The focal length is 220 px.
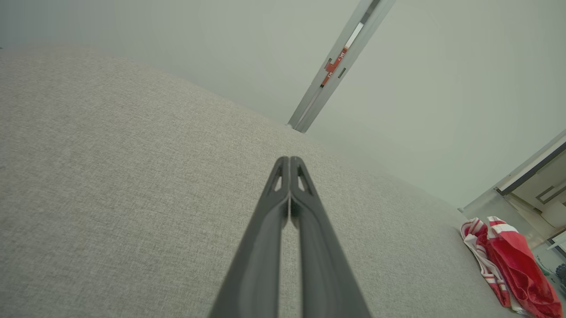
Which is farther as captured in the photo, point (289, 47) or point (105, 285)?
point (289, 47)

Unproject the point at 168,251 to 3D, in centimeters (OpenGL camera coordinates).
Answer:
(-9.2, -8.1, -17.1)

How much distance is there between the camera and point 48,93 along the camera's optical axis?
23.0cm

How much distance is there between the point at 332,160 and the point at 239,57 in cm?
45.4

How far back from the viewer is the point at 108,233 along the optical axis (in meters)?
0.159

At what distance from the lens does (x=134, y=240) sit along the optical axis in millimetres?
165

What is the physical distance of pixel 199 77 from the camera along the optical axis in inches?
27.42

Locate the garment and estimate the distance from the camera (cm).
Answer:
[512,260], 36.7 cm

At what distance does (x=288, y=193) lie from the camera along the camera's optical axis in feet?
0.265

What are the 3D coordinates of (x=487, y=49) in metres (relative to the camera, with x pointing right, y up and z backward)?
(0.650, 0.324, -0.650)

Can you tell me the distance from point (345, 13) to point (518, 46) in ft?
1.911

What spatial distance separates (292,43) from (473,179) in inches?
39.44

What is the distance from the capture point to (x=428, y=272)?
1.000ft

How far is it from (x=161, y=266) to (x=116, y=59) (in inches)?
14.32

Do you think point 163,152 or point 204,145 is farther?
point 204,145

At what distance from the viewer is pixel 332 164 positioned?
1.376 feet

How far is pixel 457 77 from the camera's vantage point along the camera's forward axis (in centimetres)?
70.0

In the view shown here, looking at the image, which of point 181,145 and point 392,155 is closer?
point 181,145
